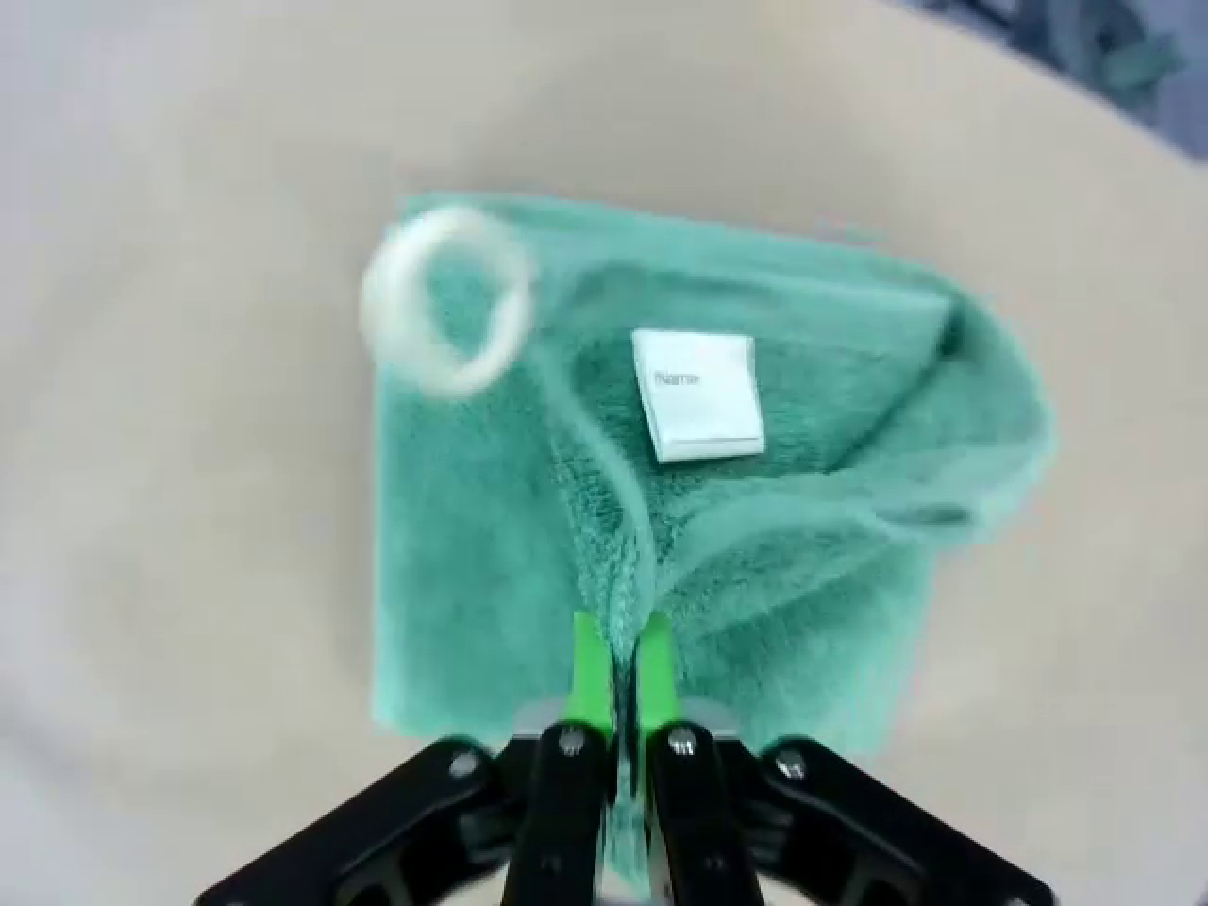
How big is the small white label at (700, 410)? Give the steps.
Actual size ≈ 3.6 cm
Opposite edges: (692, 333), (706, 456)
Apparent size = √((706 - 692)² + (456 - 333)²) = 124 px
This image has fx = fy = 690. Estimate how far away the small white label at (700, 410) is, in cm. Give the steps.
Depth = focal length × actual size / apparent size = 690 × 3.6 / 124 = 20.0 cm
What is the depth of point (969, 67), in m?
0.212
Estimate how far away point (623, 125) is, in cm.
20.0
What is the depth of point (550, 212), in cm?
19.7
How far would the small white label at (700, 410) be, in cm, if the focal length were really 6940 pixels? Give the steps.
Depth = focal length × actual size / apparent size = 6940 × 3.6 / 124 = 201.5 cm
